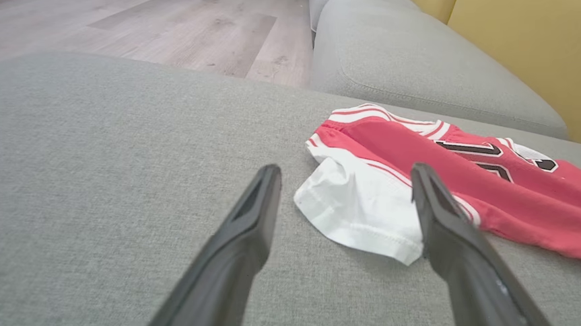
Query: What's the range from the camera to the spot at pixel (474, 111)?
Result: About 60.3 cm.
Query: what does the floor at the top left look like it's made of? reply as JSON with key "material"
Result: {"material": "wood or wood-look laminate"}
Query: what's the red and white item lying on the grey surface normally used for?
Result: wearing as clothing
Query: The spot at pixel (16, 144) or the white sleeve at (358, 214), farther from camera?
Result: The spot at pixel (16, 144).
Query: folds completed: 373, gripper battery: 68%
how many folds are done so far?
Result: 373 folds
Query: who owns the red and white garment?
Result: Can't tell who owns it from the photo.
